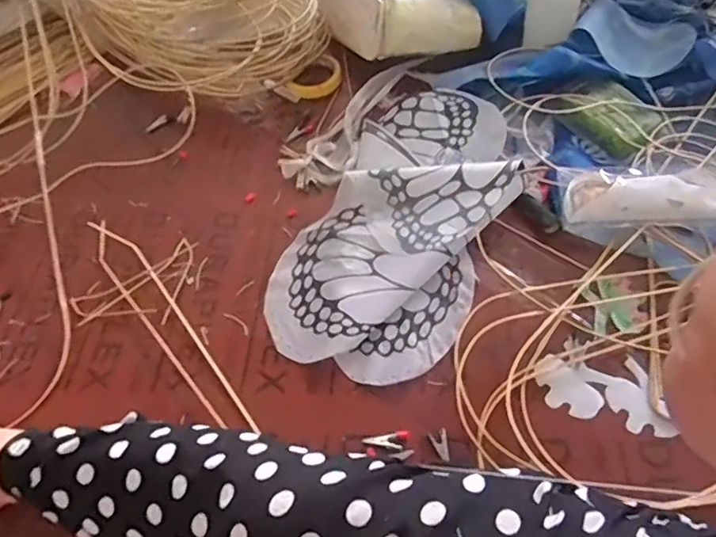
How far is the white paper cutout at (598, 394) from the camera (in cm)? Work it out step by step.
Endpoints: (538, 385), (668, 421)
Physical span ≈ 14.7 cm
Span in the image = sqrt((668 - 538)^2 + (421 - 385)^2) = 135 px
Focal length ≈ 570 px
Depth = focal length * physical span / span in the image = 570 * 14.7 / 135 = 62.1 cm
